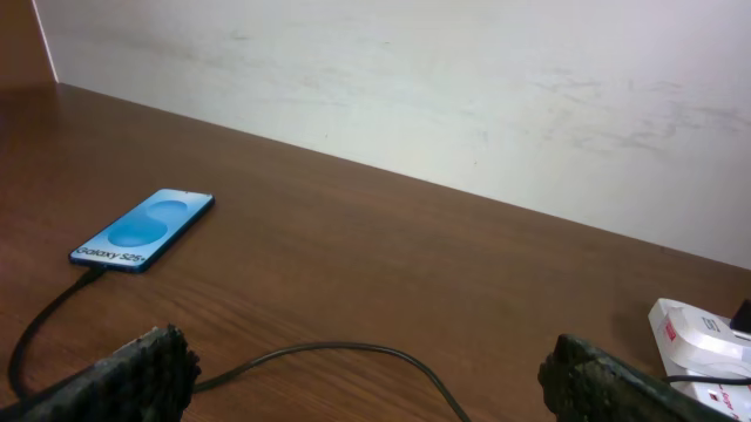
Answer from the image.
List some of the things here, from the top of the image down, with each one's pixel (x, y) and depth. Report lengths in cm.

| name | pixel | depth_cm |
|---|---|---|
| blue smartphone | [134, 240] | 39.3 |
| white plastic device | [690, 340] | 30.1 |
| black cable | [220, 380] | 27.6 |

